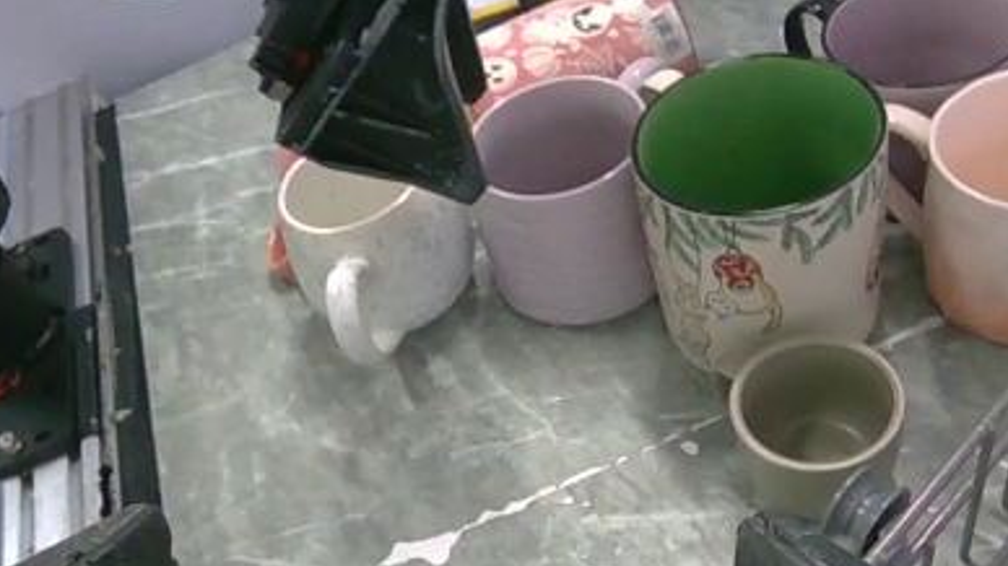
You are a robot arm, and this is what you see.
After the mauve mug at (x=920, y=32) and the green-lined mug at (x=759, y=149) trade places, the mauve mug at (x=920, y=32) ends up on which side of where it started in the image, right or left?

left

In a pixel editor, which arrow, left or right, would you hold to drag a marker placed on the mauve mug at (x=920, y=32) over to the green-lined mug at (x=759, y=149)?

left

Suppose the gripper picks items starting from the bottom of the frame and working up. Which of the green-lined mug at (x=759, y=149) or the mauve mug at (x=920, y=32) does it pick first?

the green-lined mug

